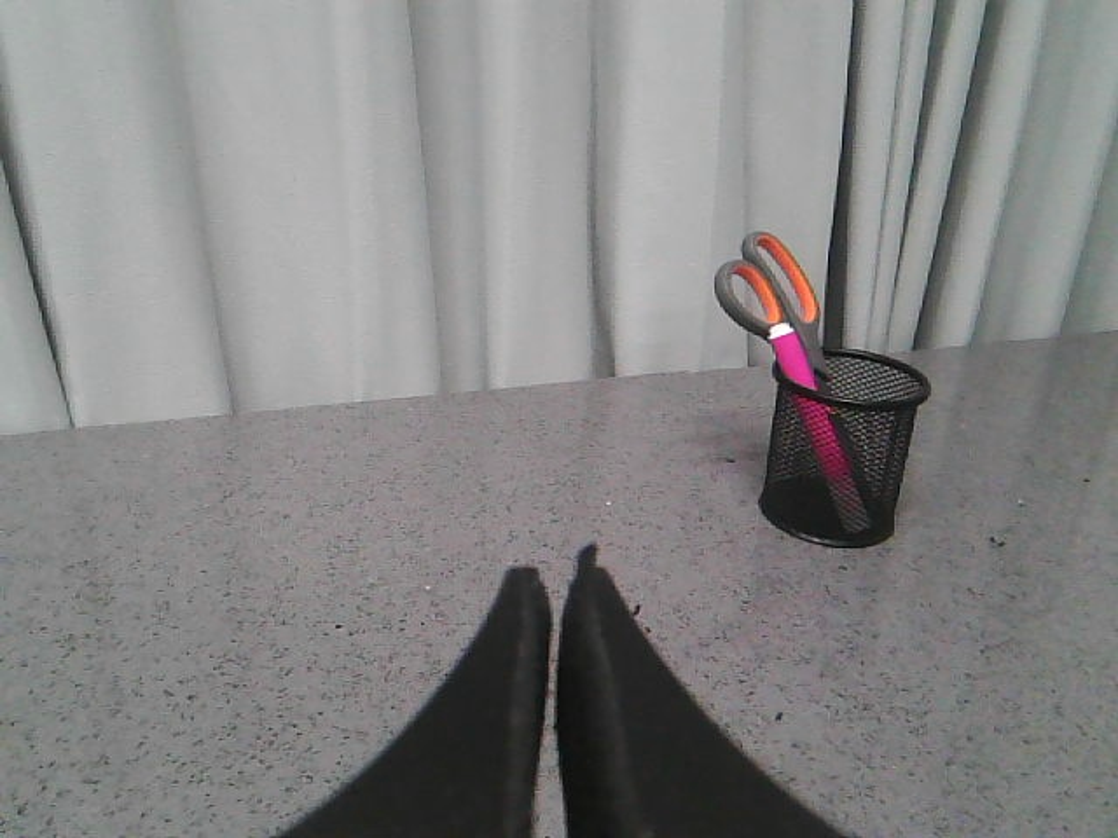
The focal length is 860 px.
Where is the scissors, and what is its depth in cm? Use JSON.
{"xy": [800, 318], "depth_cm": 54.0}
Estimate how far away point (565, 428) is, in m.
0.657
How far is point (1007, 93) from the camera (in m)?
0.786
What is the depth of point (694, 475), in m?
0.594
